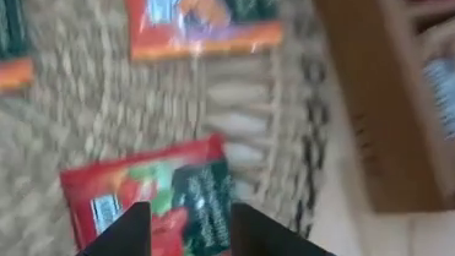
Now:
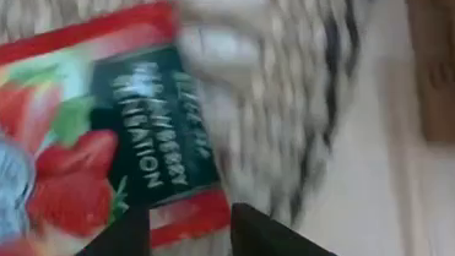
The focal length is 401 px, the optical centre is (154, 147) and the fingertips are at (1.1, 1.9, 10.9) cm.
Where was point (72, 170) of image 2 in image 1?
[161, 231]
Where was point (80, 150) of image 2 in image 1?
[166, 219]
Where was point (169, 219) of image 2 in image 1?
out of view
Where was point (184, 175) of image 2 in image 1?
[227, 238]
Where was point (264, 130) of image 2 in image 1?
[271, 206]
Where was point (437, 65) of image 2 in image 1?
[370, 159]
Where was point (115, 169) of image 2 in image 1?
[186, 232]
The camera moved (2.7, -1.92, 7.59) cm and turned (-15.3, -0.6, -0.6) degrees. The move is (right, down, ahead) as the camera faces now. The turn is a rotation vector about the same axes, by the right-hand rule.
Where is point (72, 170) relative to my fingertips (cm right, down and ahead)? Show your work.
Match in image 1: (161, 231)
Lens distortion: small
Without the rotation = (161, 231) rotated by (15.3, 0.6, 0.6) degrees = (165, 123)
Disparity in x = 165 - 72 = 93 px
Pixels from centre = 165 - 154 = 11 px
Depth = (focal length * move right - pixels from centre * move ahead) / disparity = (401 * 2.7 - 11 * 7.59) / 93 = (1082.7 - 83.49) / 93 = 999.21 / 93 = 10.7 cm
Right of the camera = (x - centre x) * depth / focal length = (72 - 154) * 10.7 / 401 = -2.2 cm
Down from the camera = (y - centre y) * depth / focal length = (170 - 147) * 10.7 / 401 = 0.6 cm
From the fingertips = (right, down, depth) - fingertips = (-2.2, 0.6, 10.7) - (1.1, 1.9, 10.9) = (-3.3, -1.3, -0.2) cm
If I closed now, would that point be between the fingertips? maybe
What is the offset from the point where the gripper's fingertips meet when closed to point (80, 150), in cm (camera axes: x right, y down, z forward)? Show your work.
Match in image 1: (166, 219)
Lens distortion: small
Without the rotation = (166, 219) rotated by (15.3, 0.6, 0.6) degrees = (170, 111)
Disparity in x = 170 - 80 = 90 px
Pixels from centre = 170 - 154 = 16 px
Depth = (focal length * move right - pixels from centre * move ahead) / disparity = (401 * 2.7 - 16 * 7.59) / 90 = (1082.7 - 121.44) / 90 = 961.26 / 90 = 10.7 cm
Right of the camera = (x - centre x) * depth / focal length = (80 - 154) * 10.7 / 401 = -2.0 cm
Down from the camera = (y - centre y) * depth / focal length = (150 - 147) * 10.7 / 401 = 0.1 cm
From the fingertips = (right, down, depth) - fingertips = (-2.0, 0.1, 10.7) - (1.1, 1.9, 10.9) = (-3.1, -1.8, -0.2) cm
If I closed now, would that point be between the fingertips? maybe
